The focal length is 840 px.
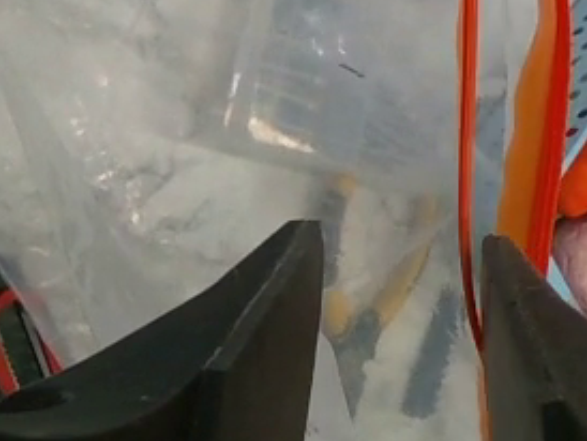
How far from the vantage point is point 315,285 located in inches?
5.88

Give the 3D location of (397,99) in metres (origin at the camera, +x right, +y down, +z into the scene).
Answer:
(0.055, -0.064, 0.440)

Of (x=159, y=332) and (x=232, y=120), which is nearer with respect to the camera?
(x=159, y=332)

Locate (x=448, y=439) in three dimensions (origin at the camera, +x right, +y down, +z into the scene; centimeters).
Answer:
(9.7, 13.7, 52.7)

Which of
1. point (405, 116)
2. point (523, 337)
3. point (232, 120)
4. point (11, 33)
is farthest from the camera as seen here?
point (405, 116)

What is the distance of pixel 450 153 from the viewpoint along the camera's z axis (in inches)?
17.66

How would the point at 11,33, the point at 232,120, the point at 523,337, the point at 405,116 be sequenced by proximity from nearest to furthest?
1. the point at 523,337
2. the point at 11,33
3. the point at 232,120
4. the point at 405,116

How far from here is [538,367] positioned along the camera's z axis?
0.08m

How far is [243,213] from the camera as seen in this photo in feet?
1.35

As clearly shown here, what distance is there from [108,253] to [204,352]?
0.29 meters

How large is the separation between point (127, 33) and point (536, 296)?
0.29 m

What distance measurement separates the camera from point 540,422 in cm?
7.0

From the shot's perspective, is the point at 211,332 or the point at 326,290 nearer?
the point at 211,332

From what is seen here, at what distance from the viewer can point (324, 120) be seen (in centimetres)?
41.5

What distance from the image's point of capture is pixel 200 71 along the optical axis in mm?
382

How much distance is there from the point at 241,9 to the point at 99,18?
0.216 ft

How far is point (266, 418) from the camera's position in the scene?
0.11 m

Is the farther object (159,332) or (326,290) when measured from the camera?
(326,290)

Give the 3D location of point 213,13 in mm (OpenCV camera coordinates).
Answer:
(-36, -93, 381)

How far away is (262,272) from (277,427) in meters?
0.02

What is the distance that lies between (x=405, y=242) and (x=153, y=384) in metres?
0.40

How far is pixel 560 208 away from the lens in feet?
1.53

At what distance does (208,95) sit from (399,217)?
14.0cm
